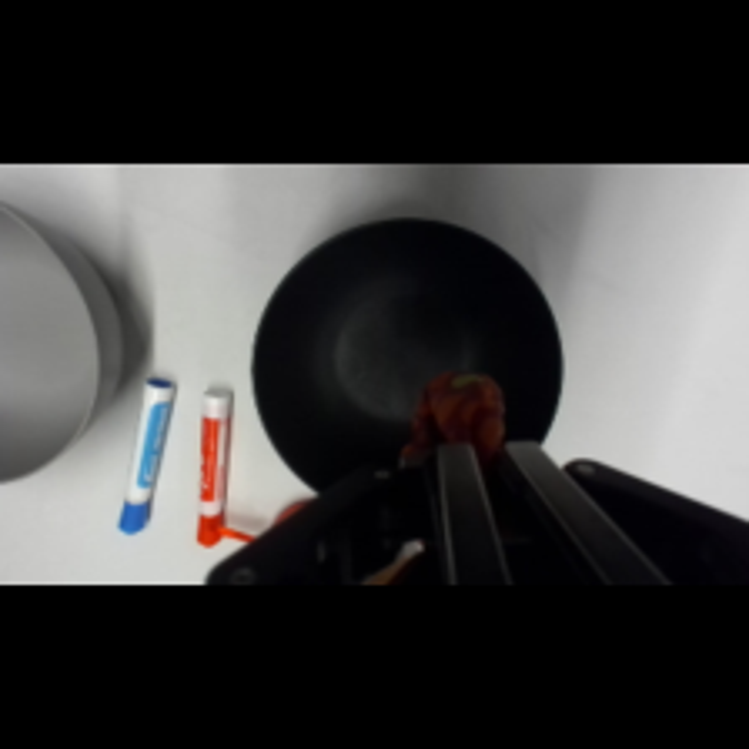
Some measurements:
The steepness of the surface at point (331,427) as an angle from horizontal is 56 degrees.
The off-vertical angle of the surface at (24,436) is 27 degrees.
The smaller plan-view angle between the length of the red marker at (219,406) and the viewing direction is 8 degrees.
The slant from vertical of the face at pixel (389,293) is 85 degrees.
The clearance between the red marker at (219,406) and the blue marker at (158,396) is 2.2cm.
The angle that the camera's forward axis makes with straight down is 12 degrees.
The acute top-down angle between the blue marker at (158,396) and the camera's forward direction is 17 degrees.
